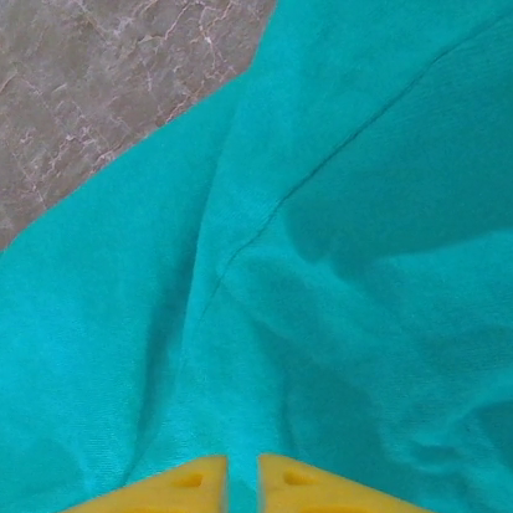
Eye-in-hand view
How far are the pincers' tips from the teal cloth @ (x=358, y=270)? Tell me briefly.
I estimate 57 mm.
